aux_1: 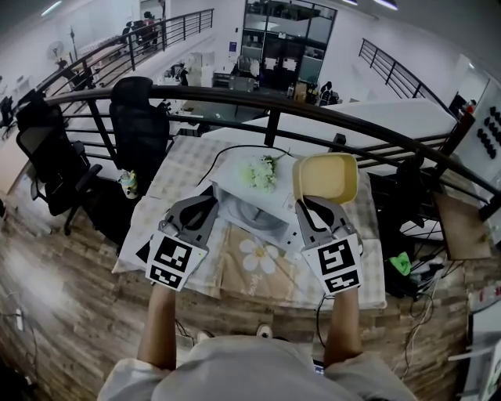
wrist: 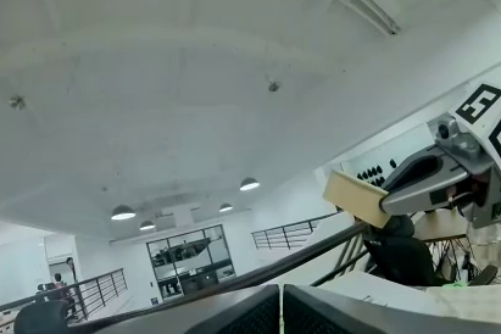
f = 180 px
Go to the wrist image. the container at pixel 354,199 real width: 4.7 centimeters
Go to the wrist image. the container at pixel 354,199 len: 8.9 centimeters
